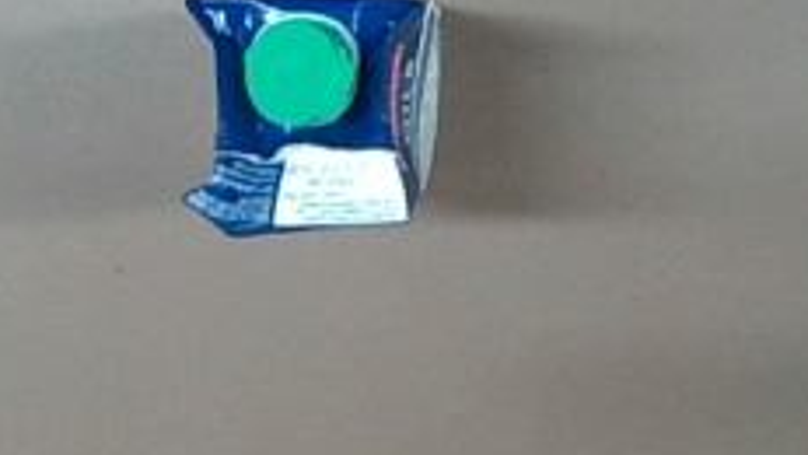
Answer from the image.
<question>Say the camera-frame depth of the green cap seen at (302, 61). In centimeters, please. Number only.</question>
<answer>38.6</answer>
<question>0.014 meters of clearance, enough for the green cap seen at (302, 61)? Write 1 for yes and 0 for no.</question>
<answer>0</answer>
